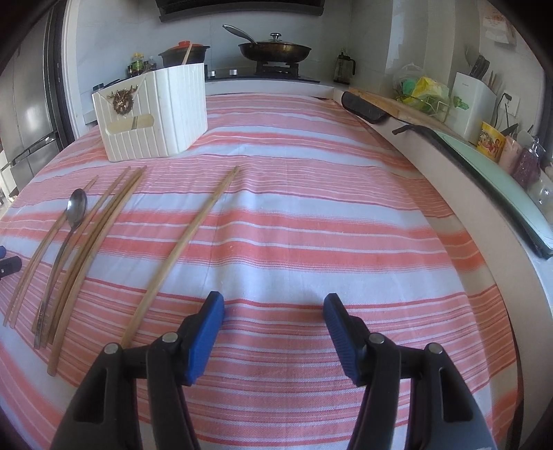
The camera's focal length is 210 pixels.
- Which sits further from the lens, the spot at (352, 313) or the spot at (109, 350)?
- The spot at (352, 313)
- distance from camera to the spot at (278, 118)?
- 0.361 m
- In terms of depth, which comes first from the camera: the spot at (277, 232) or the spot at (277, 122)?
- The spot at (277, 232)
